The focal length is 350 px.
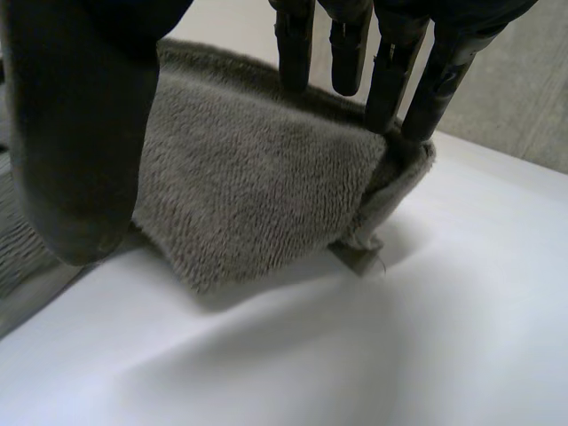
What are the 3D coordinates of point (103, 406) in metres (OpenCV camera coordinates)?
(-0.070, 0.077, 0.136)

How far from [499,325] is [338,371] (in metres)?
0.108

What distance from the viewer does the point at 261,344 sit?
0.170 m

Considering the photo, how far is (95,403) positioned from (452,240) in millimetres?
262

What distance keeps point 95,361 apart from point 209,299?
60mm

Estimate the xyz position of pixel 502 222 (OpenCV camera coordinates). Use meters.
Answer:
(0.212, 0.012, 0.331)

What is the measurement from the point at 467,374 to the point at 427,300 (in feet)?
0.163

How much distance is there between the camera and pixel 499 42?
0.552m

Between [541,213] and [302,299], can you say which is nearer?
[302,299]

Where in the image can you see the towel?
(258, 196)

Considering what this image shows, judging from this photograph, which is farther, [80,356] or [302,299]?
[302,299]

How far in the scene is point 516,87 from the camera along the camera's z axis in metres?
0.548

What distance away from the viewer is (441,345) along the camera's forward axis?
0.602 feet

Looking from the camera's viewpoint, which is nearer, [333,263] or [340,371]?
[340,371]

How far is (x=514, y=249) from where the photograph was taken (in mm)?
283

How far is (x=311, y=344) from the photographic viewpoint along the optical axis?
17.3 cm

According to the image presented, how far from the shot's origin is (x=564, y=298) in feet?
0.759

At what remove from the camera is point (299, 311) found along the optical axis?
0.190 m
